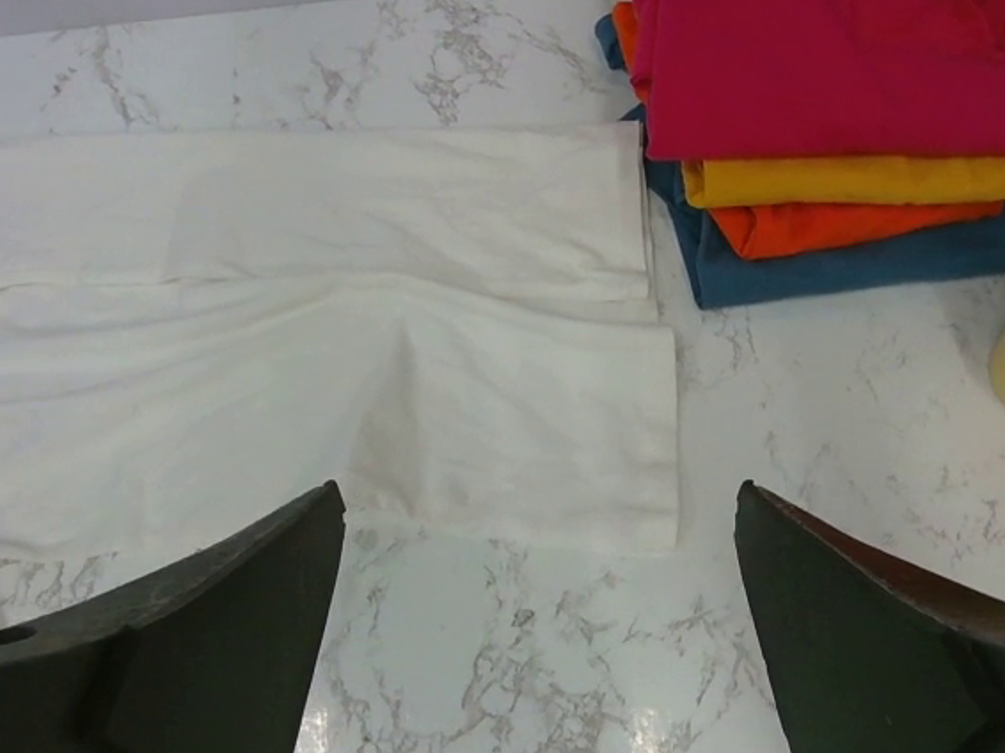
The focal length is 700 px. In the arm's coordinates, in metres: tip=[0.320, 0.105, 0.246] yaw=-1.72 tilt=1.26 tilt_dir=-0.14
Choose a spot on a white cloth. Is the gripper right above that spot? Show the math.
White cloth: pixel (155, 412)
Where the gripper would land: (556, 618)
Error right in the picture ≈ -0.235 m
Error up in the picture ≈ 0.117 m
Picture right, in the arm's axes = (cos(yaw), sin(yaw)) = (cos(-1.72), sin(-1.72)) = (-0.149, -0.989)
Picture up, in the arm's axes = (-sin(yaw), cos(yaw)) = (0.989, -0.149)
Move = error right × picture right + error up × picture up = -0.235 × (-0.149, -0.989) + 0.117 × (0.989, -0.149) = (0.151, 0.215) m
Target = tip + move = (0.320, 0.105) + (0.151, 0.215) = (0.471, 0.320) m
Length of the move = √(0.151² + 0.215²) = 0.263 m
Lined up (within 0.02 m)? 0.263 ≥ 0.02, so no
